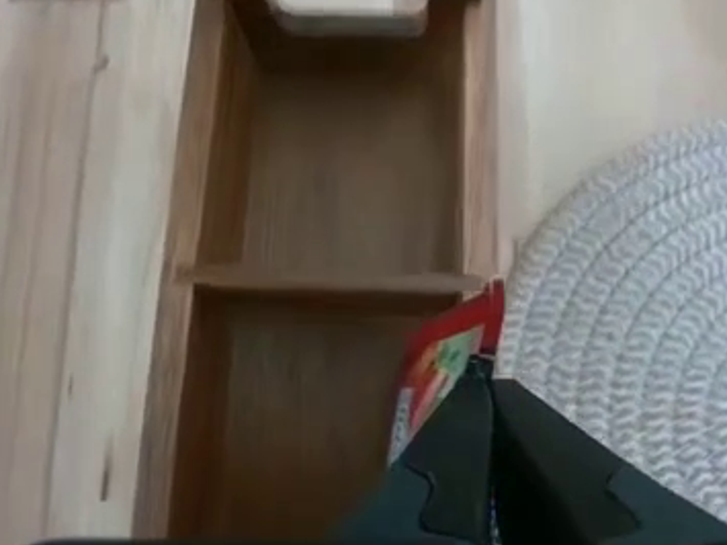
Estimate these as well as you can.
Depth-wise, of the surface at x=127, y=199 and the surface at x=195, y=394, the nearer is the surface at x=195, y=394.
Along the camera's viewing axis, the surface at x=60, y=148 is 22.3 cm out.
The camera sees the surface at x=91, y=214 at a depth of 21.7 cm.
